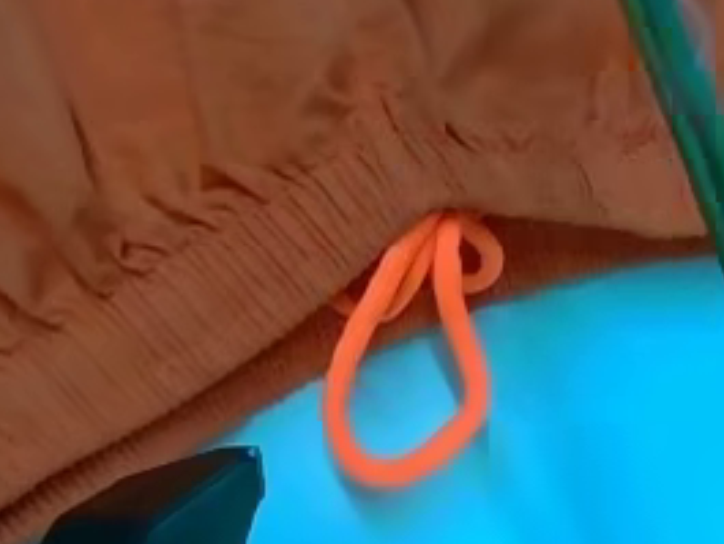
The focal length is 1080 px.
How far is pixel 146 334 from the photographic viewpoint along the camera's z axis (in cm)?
20.2

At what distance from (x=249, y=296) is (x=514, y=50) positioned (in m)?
0.08

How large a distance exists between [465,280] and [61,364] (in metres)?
0.08

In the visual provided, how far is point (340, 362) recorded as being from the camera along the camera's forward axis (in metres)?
0.21

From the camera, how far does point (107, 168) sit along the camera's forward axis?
0.22 meters

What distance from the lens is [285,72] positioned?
232 millimetres

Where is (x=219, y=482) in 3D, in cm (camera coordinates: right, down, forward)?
(-1.2, 1.8, 9.1)

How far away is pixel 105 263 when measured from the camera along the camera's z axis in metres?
0.20

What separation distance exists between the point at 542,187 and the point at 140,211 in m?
0.08

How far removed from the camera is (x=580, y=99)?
0.792 ft

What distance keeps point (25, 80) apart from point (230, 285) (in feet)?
0.17

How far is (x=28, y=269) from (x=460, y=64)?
0.326ft

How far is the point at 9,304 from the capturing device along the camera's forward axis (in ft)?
0.66

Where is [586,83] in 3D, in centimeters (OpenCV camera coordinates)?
(5.1, -4.2, 24.4)

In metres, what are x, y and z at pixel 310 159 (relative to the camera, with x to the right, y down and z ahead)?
(-0.010, -0.022, 0.221)

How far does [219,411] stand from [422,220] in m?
0.05

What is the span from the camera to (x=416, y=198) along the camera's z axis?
0.693 feet

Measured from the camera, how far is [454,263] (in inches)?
8.46
